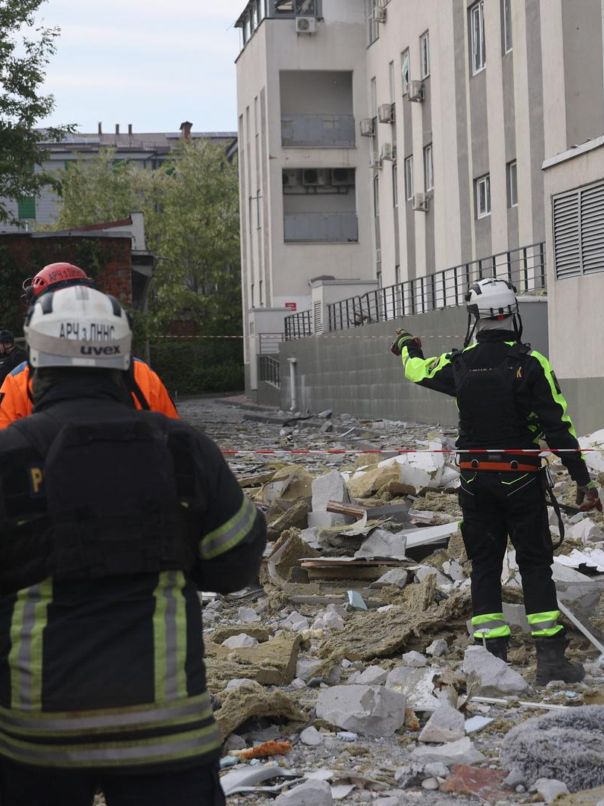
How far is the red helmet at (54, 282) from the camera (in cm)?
511.7
